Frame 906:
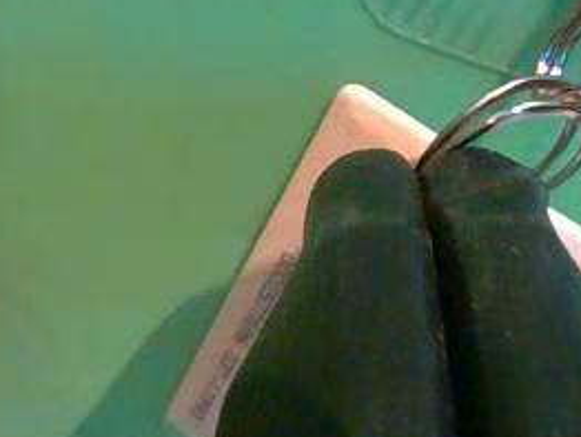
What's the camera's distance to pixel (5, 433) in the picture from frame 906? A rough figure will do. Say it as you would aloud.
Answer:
Seven inches
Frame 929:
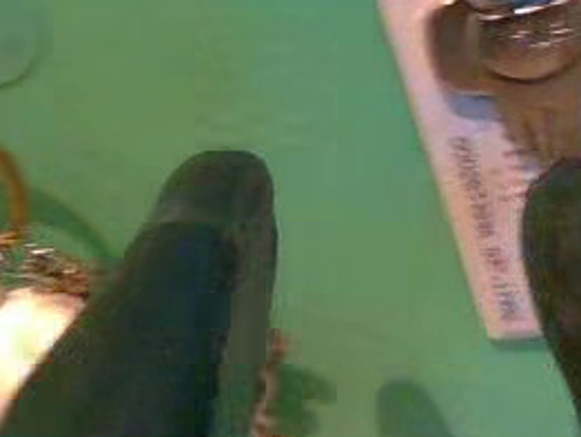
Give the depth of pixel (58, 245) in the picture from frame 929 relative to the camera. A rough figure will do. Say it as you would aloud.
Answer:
Six inches
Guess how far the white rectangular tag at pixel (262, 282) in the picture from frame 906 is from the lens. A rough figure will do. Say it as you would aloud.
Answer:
Six inches
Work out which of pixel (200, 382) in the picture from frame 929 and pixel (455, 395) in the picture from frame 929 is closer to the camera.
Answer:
Pixel (200, 382) in the picture from frame 929
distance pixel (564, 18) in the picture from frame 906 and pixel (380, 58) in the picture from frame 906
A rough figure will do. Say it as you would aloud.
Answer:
One inch
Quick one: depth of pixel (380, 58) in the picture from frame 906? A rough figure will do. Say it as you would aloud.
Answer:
Five inches
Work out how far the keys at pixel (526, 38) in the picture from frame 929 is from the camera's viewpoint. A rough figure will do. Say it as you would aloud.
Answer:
Five inches
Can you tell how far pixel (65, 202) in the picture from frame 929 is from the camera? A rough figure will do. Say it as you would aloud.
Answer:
Six inches
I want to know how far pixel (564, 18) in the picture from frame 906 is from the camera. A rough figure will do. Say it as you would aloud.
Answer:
Four inches
